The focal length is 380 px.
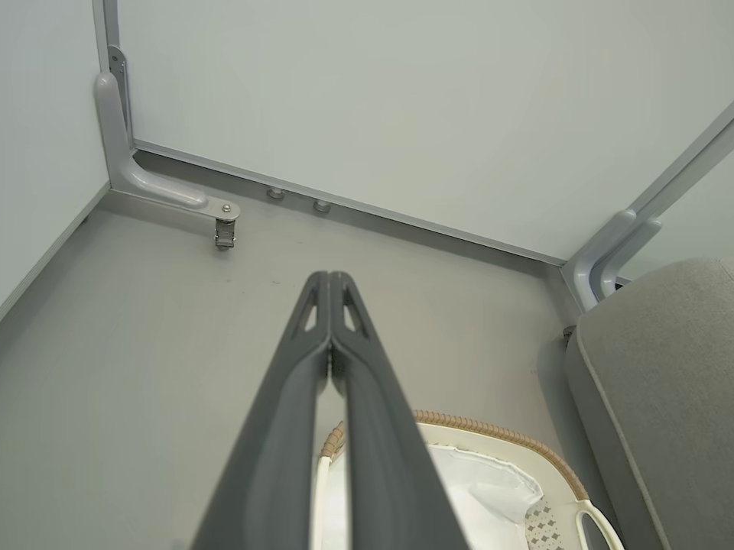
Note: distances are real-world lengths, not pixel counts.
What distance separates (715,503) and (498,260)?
1.786ft

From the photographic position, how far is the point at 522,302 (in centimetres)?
80.8

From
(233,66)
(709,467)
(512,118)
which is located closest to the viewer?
(709,467)

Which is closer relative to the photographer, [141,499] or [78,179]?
[141,499]

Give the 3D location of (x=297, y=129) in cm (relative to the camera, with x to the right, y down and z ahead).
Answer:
(-11.3, -23.9, 60.0)

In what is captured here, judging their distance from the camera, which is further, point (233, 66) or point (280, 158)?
point (280, 158)

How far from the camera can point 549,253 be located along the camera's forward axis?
2.709ft

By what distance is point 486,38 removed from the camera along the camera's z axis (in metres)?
0.518

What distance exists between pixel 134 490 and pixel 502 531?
40.4 cm

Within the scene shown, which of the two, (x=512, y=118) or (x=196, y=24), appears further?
(x=512, y=118)

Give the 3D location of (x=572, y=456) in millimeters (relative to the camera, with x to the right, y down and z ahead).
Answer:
(307, 273, 604)

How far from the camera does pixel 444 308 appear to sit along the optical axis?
0.714 metres

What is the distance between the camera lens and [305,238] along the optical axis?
0.699m

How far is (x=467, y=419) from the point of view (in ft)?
1.344

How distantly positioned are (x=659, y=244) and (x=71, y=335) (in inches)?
40.87

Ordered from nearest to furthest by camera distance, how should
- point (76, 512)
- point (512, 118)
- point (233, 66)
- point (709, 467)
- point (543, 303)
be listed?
point (76, 512)
point (709, 467)
point (233, 66)
point (512, 118)
point (543, 303)

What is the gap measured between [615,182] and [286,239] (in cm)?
58.8

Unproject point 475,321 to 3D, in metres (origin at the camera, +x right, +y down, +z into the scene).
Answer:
(0.197, 0.084, 0.722)

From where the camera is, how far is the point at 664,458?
46.5 centimetres

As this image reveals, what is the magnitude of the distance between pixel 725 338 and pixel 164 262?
718mm

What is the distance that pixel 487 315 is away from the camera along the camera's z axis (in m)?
0.743

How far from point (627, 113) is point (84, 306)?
84.1 cm

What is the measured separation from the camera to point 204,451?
416 mm
